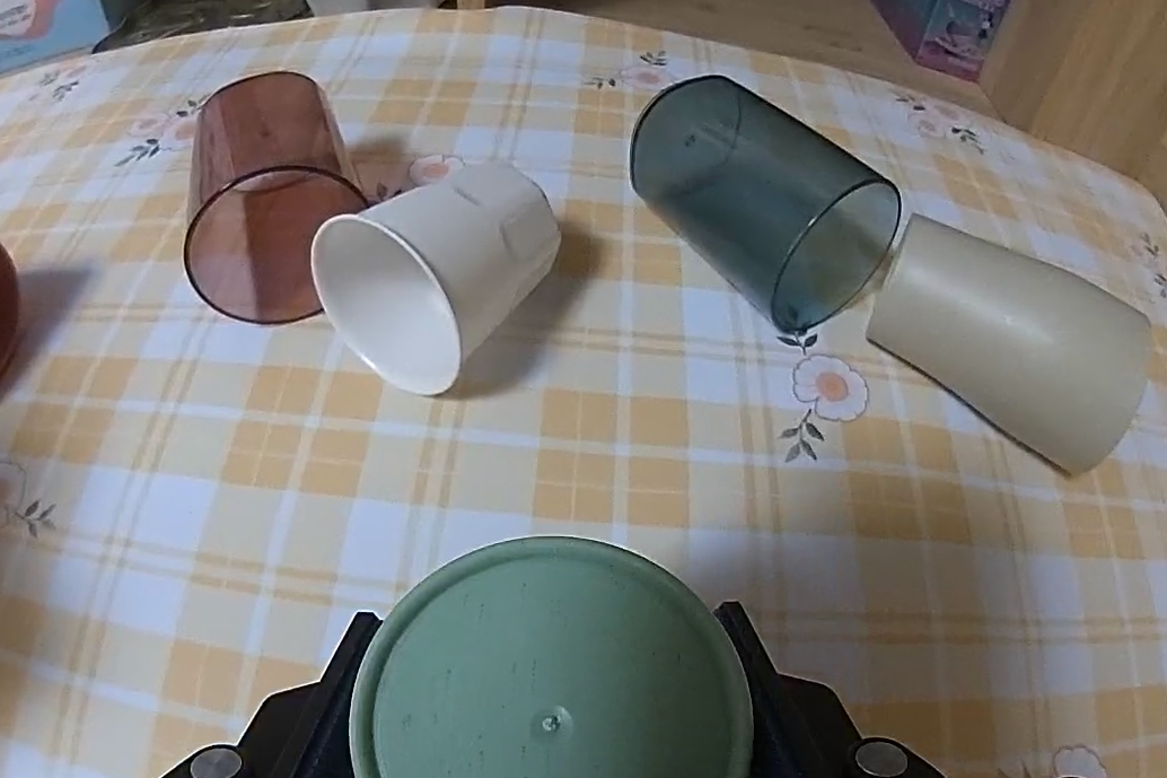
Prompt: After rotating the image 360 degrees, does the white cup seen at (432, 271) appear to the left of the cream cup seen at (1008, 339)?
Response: Yes.

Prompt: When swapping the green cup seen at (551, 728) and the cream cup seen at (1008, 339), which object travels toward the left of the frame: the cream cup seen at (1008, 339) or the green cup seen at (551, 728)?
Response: The cream cup.

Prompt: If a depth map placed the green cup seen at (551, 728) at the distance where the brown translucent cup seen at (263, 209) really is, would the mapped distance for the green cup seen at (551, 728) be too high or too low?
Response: Too high.

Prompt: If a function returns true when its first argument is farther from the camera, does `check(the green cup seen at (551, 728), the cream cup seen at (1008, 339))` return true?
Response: No.

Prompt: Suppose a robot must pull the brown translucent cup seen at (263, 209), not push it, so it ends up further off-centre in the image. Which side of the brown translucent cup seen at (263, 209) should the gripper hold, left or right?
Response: Left.

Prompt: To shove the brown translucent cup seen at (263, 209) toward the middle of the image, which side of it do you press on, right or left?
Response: Left.

